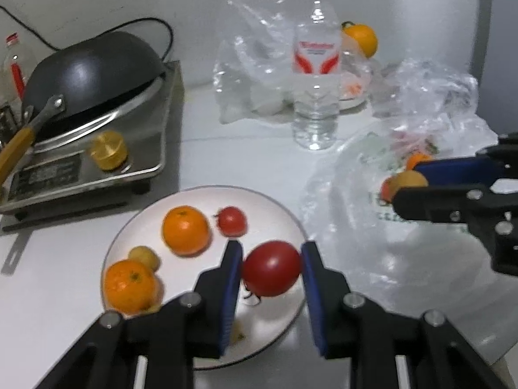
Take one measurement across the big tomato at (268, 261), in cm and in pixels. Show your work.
True span ≈ 2.5 cm
Endpoints: (263, 242), (279, 296)
Span in the image = √((279 - 263)² + (296 - 242)²) = 56 px
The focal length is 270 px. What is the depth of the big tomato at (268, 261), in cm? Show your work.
Depth = focal length · true span / span in the image = 270 · 2.5 / 56 = 12.1 cm
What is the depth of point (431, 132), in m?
0.297
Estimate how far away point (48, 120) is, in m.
0.278
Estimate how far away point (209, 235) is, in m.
0.232
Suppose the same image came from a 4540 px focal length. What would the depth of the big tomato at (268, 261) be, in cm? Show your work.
Depth = focal length · true span / span in the image = 4540 · 2.5 / 56 = 202.7 cm
